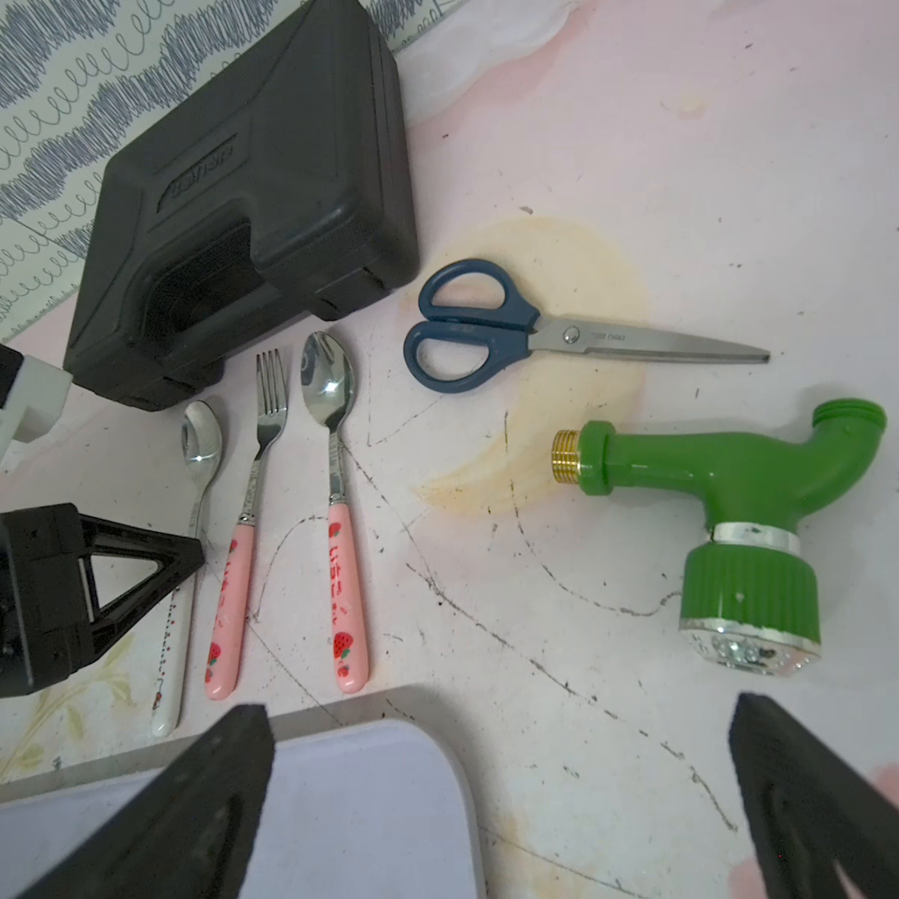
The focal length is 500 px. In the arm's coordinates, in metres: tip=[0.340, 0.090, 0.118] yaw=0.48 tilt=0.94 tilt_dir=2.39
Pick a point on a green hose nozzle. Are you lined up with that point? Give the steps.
Green hose nozzle: pixel (759, 482)
Going straight down, the gripper lands at: (618, 703)
Error right in the picture: about 0.056 m
Error up in the picture: about 0.062 m
Picture right, in the arm's axes = (cos(yaw), sin(yaw)) = (cos(0.48), sin(0.48)) = (0.887, 0.462)
Picture up, in the arm's axes = (-sin(yaw), cos(yaw)) = (-0.462, 0.887)
Move = error right * picture right + error up * picture up = 0.056 * (0.887, 0.462) + 0.062 * (-0.462, 0.887) = (0.021, 0.081) m
Goal = tip + move = (0.340, 0.090) + (0.021, 0.081) = (0.361, 0.171) m
Distance to move = sqrt(0.021^2 + 0.081^2) = 0.084 m
Lined up (within 0.02 m)? 0.084 >= 0.02, so no
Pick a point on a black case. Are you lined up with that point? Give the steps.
Black case: pixel (255, 222)
Going straight down, the gripper lands at: (618, 703)
Error right in the picture: about -0.155 m
Error up in the picture: about 0.211 m
Picture right, in the arm's axes = (cos(yaw), sin(yaw)) = (cos(0.48), sin(0.48)) = (0.887, 0.462)
Picture up, in the arm's axes = (-sin(yaw), cos(yaw)) = (-0.462, 0.887)
Move = error right * picture right + error up * picture up = -0.155 * (0.887, 0.462) + 0.211 * (-0.462, 0.887) = (-0.235, 0.116) m
Goal = tip + move = (0.340, 0.090) + (-0.235, 0.116) = (0.105, 0.206) m
Distance to move = sqrt((-0.235)^2 + 0.116^2) = 0.262 m
Lined up (within 0.02 m)? 0.262 >= 0.02, so no
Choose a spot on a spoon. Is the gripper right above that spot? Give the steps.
Spoon: pixel (330, 388)
Going straight down, the gripper lands at: (618, 703)
Error right in the picture: about -0.142 m
Error up in the picture: about 0.143 m
Picture right, in the arm's axes = (cos(yaw), sin(yaw)) = (cos(0.48), sin(0.48)) = (0.887, 0.462)
Picture up, in the arm's axes = (-sin(yaw), cos(yaw)) = (-0.462, 0.887)
Move = error right * picture right + error up * picture up = -0.142 * (0.887, 0.462) + 0.143 * (-0.462, 0.887) = (-0.192, 0.061) m
Goal = tip + move = (0.340, 0.090) + (-0.192, 0.061) = (0.148, 0.151) m
Distance to move = sqrt((-0.192)^2 + 0.061^2) = 0.201 m
Lined up (within 0.02 m)? 0.201 >= 0.02, so no
